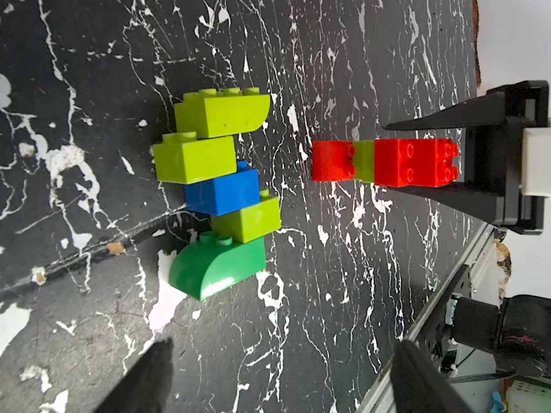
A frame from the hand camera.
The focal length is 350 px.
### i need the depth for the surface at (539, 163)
The surface at (539, 163) sits about 16.8 centimeters away.

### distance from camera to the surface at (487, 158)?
I'd estimate 25.1 centimeters.

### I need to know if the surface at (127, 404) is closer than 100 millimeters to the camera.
yes

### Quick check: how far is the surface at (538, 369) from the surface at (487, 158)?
Somewhere around 32.7 centimeters.

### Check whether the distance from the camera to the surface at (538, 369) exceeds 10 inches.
yes

